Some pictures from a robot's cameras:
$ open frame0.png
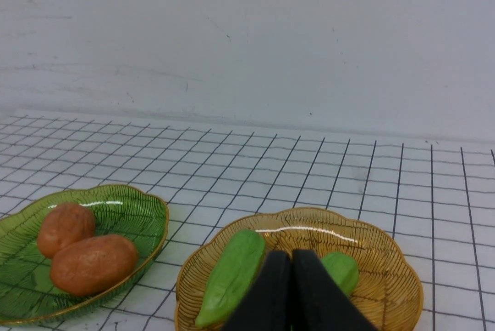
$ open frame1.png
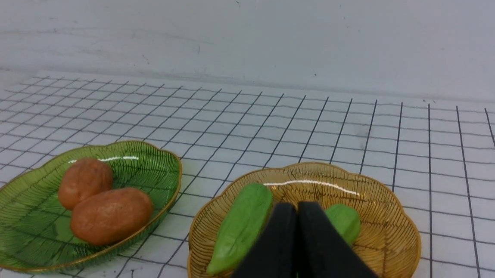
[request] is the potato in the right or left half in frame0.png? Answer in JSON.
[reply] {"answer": "left"}
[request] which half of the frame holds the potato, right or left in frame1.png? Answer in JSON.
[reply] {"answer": "left"}
